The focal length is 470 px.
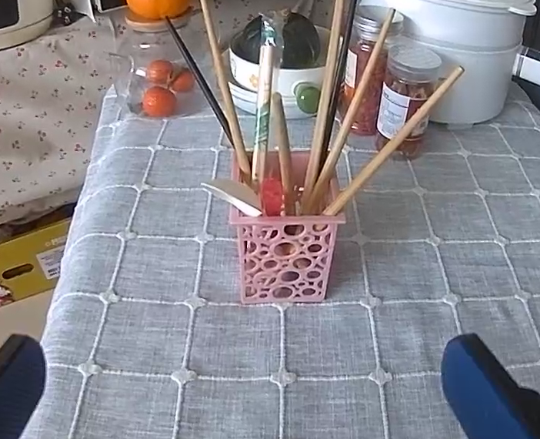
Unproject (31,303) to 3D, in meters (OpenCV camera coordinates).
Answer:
(-0.405, 0.147, 0.726)

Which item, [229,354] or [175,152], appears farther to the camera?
[175,152]

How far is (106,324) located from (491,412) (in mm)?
324

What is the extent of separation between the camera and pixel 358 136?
54.6cm

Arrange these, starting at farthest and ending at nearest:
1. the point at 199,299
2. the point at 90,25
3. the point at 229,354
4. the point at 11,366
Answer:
1. the point at 90,25
2. the point at 199,299
3. the point at 229,354
4. the point at 11,366

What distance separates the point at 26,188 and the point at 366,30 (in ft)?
1.71

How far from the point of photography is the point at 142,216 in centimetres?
43.9

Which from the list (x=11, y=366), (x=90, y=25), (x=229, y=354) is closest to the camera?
(x=11, y=366)

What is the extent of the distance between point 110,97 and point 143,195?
0.764ft

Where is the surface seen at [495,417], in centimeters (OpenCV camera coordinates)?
(4.6, 4.0, 8.1)

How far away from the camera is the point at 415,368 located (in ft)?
1.07

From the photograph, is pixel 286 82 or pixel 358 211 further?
pixel 286 82

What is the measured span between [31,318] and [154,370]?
0.49 m

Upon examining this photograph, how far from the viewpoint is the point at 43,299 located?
2.416 feet

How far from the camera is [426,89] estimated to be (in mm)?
456

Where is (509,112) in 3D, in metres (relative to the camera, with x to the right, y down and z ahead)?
(0.338, -0.147, 0.592)

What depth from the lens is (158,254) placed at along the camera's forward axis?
1.333 feet

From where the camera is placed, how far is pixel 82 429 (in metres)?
0.28

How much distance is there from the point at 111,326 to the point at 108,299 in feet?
0.09

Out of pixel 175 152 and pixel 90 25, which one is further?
pixel 90 25

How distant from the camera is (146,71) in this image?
0.53 metres

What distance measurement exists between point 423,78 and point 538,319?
0.836 feet

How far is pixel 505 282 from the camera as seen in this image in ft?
1.26
